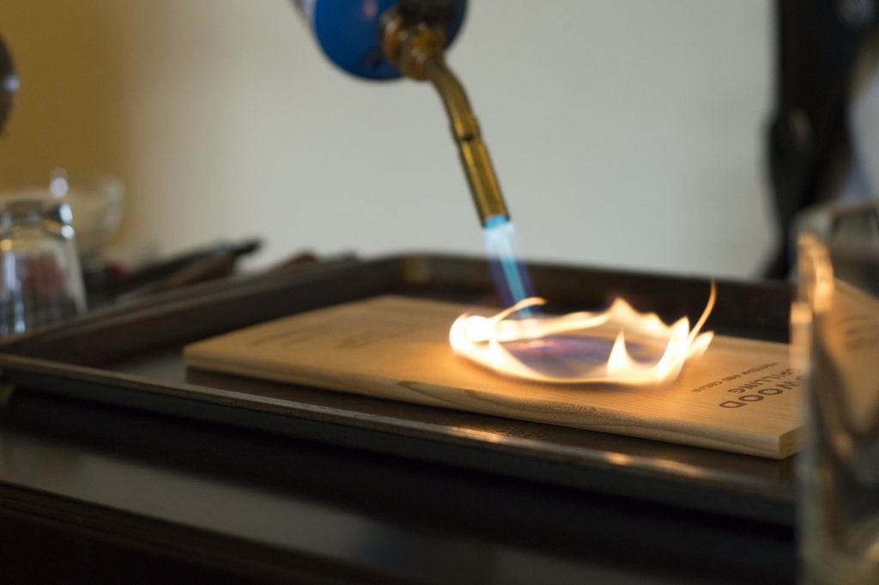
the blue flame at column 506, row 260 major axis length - 4.5 centimetres.
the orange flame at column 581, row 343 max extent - 11.8 centimetres.
